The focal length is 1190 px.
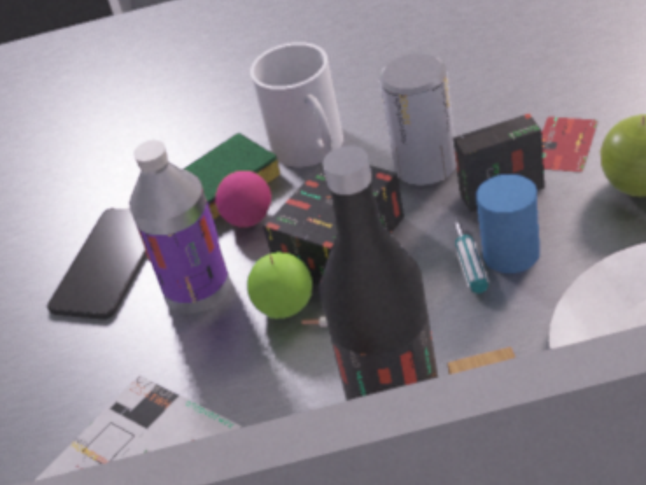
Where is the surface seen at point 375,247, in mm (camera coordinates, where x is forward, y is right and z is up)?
(824, 36, -4)

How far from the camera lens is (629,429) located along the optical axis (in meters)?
0.41

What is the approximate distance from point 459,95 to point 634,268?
345 millimetres

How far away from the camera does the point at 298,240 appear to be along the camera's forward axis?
111.3 centimetres

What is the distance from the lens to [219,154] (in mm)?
1282

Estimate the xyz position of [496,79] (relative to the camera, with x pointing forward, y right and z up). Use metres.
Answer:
(1.340, 0.194, 0.182)

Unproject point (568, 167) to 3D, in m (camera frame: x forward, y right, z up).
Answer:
(1.207, 0.248, 0.076)

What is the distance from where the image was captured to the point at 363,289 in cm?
83.2

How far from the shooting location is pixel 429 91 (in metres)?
1.15

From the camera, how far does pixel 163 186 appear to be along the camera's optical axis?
106.1cm

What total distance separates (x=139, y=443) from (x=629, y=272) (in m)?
0.46

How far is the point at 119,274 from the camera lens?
119.5 centimetres

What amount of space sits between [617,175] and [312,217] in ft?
0.95

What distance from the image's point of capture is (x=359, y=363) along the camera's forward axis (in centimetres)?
87.4

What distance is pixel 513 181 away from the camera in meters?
1.09
